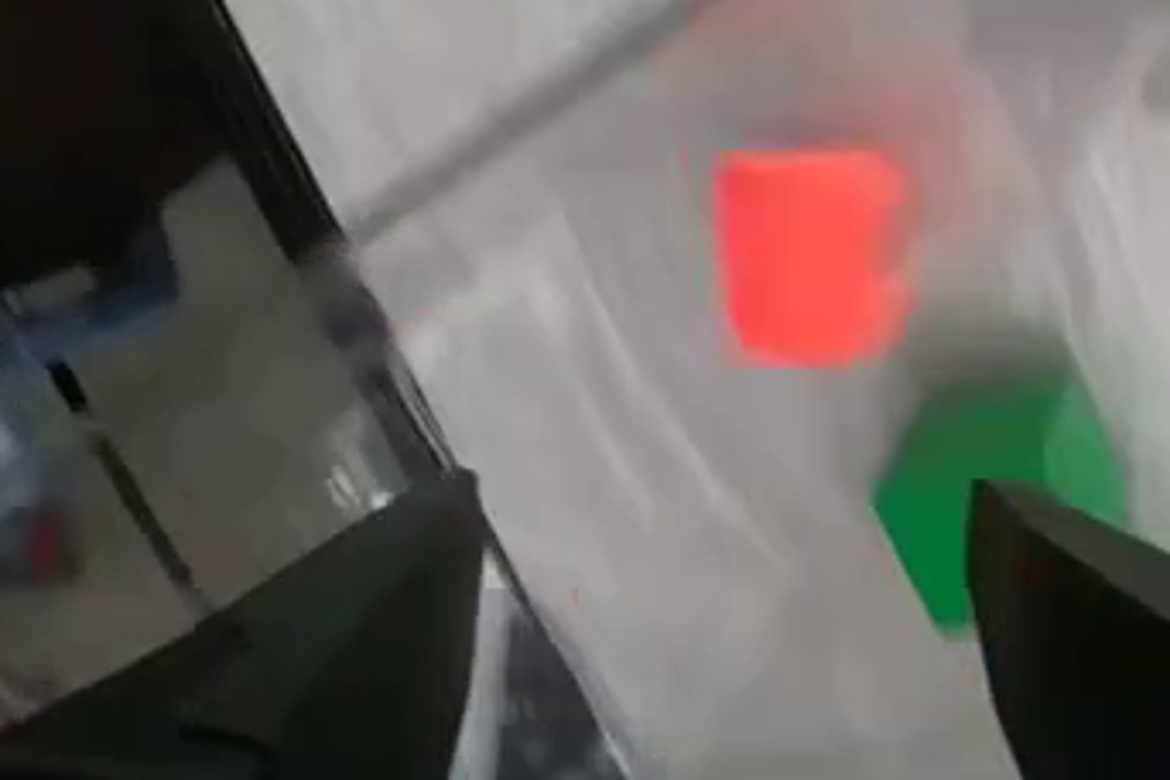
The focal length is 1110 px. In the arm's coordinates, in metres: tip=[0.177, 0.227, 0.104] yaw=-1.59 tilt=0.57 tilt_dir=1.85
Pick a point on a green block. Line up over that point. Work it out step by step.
Green block: at (1010, 432)
Spot straight below the gripper: (1018, 175)
Gap right in the picture: about 0.010 m
Gap up in the picture: about -0.040 m
Picture right, in the arm's axes = (cos(yaw), sin(yaw)) = (cos(-1.59), sin(-1.59)) = (-0.019, -1.000)
Picture up, in the arm's axes = (-sin(yaw), cos(yaw)) = (1.000, -0.019)
Move = gap right * picture right + gap up * picture up = 0.010 * (-0.019, -1.000) + (-0.040) * (1.000, -0.019) = (-0.040, -0.009) m
New position = tip + move = (0.177, 0.227) + (-0.040, -0.009) = (0.137, 0.218) m
Distance to move = sqrt((-0.040)^2 + (-0.009)^2) = 0.041 m
Lined up before the move (within 0.02 m)? 0.041 >= 0.02, so no
